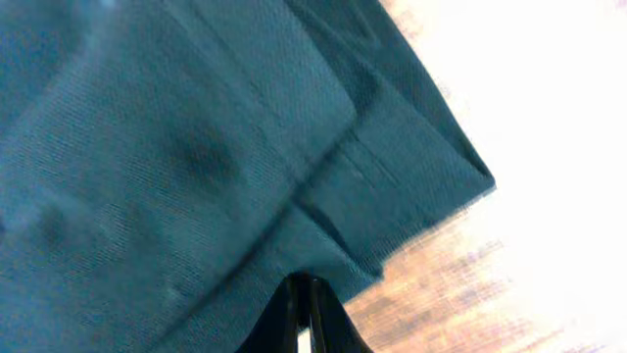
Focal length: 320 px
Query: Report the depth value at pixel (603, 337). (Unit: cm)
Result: Around 8.6 cm.
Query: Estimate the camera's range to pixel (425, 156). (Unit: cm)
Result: Around 8.5 cm.
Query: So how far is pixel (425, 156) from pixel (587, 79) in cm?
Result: Around 4.4 cm.
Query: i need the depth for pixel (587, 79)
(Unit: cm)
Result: Around 8.0 cm.
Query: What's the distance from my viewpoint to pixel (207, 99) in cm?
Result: Around 9.0 cm.
